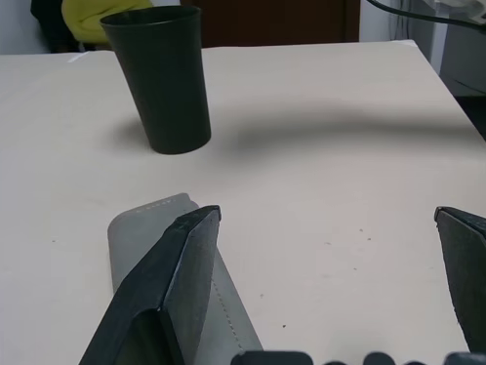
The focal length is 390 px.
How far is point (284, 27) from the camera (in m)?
1.696
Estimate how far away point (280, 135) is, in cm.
38.5
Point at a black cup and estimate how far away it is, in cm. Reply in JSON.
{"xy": [154, 41], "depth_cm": 32.7}
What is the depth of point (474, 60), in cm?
196.2
